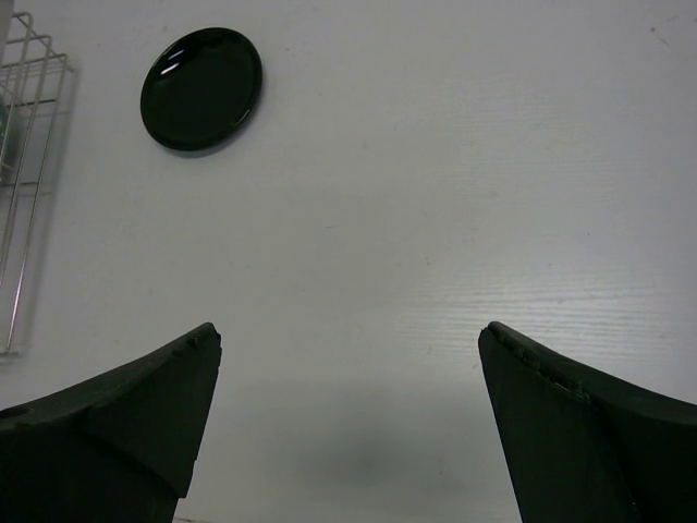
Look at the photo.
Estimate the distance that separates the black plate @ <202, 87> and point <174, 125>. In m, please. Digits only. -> 0.052
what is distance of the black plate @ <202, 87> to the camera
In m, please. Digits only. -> 0.471
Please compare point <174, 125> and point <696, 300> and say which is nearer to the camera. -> point <696, 300>
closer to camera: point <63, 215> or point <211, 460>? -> point <211, 460>
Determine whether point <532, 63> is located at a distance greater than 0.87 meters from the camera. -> no
